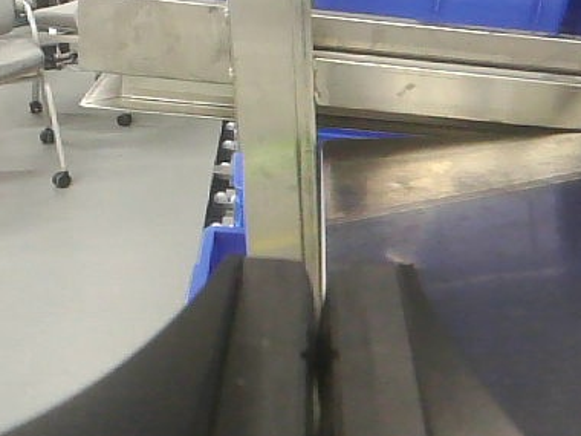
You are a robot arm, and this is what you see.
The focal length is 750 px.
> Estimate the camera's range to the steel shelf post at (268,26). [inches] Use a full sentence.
The distance between the lens and the steel shelf post at (268,26) is 21.4 inches.
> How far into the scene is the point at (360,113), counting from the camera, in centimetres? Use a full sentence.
From the viewpoint of this photo, the point at (360,113) is 64.4 centimetres away.
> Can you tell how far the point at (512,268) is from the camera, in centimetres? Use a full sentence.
In camera coordinates, the point at (512,268) has a depth of 42.1 centimetres.
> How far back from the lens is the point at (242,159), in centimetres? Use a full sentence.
The point at (242,159) appears at a camera distance of 57.4 centimetres.
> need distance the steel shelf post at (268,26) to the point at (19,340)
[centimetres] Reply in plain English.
Straight-line distance, the steel shelf post at (268,26) to the point at (19,340): 150.3 centimetres.
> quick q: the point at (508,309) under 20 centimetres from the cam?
no
